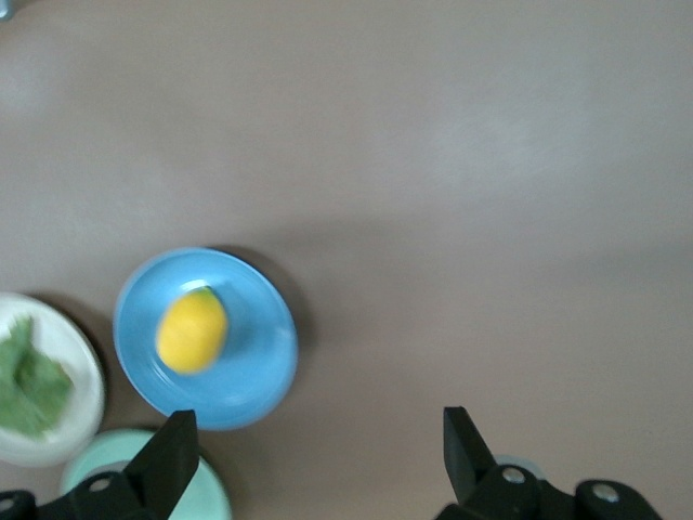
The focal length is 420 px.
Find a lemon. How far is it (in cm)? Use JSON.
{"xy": [193, 325], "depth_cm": 41.4}
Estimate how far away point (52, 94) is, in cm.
44.8
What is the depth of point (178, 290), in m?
0.456
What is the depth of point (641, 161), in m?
0.389
